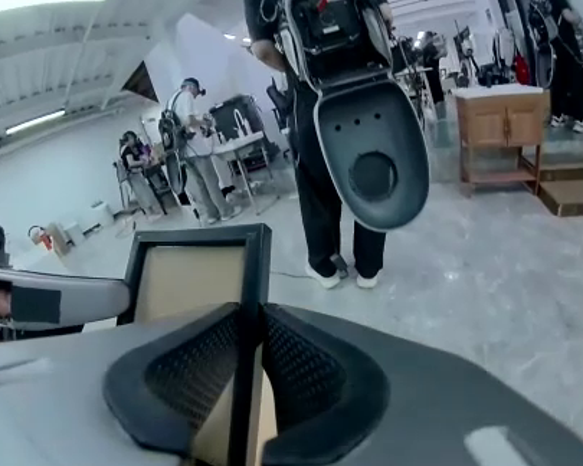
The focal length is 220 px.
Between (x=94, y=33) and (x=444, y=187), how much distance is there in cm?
428.5

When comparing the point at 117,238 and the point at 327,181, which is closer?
the point at 327,181

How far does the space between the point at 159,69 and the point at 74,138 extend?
10.232ft

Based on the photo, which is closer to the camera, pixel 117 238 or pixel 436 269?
pixel 436 269

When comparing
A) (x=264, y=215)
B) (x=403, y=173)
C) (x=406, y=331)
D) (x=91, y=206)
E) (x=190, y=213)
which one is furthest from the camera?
(x=91, y=206)

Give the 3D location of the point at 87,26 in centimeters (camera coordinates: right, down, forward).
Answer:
(-241.8, -247.2, 118.7)

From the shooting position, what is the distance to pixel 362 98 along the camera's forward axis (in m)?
0.60

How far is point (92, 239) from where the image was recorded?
3.47 meters

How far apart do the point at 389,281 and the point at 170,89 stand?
358.4cm

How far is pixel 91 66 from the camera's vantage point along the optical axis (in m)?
2.00

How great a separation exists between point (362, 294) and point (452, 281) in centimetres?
47.4

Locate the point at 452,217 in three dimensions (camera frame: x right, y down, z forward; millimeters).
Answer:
(1151, -76, 1411)

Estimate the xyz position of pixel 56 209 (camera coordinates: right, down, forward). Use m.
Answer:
(-5.205, -0.343, 3.199)

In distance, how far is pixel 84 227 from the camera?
3817 millimetres

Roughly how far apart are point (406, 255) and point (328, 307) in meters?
0.57

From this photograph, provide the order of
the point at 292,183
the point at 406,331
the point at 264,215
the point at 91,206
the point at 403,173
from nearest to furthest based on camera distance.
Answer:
the point at 403,173, the point at 406,331, the point at 264,215, the point at 292,183, the point at 91,206

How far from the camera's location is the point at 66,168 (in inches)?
127.13

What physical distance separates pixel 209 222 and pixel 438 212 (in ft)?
7.47

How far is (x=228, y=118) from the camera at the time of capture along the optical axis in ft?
8.23

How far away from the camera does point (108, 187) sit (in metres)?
4.19

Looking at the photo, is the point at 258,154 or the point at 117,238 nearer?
the point at 258,154

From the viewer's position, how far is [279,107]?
2.52 meters

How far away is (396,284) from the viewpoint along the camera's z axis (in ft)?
3.72
